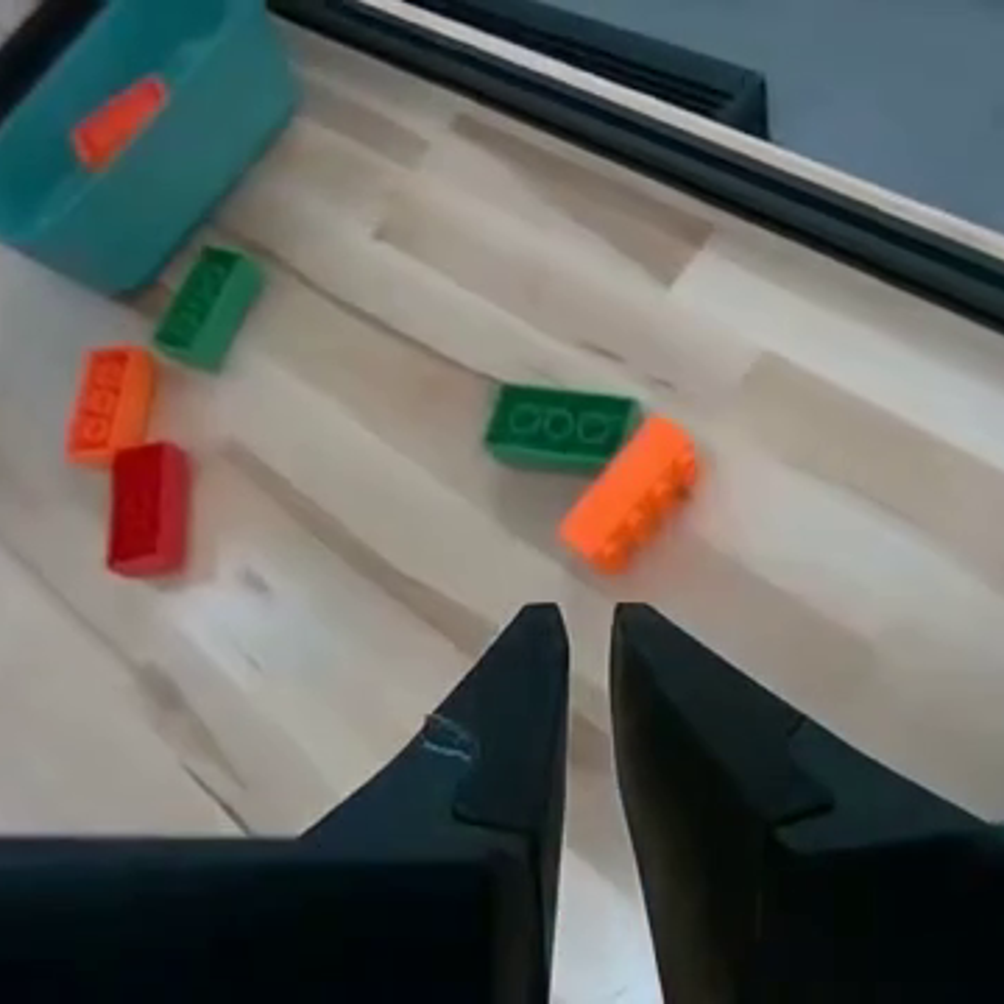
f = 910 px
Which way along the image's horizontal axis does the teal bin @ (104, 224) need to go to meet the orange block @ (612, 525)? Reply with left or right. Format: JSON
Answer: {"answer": "right"}
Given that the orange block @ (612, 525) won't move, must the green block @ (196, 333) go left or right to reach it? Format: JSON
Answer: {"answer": "right"}
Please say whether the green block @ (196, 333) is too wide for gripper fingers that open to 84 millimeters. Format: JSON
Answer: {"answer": false}
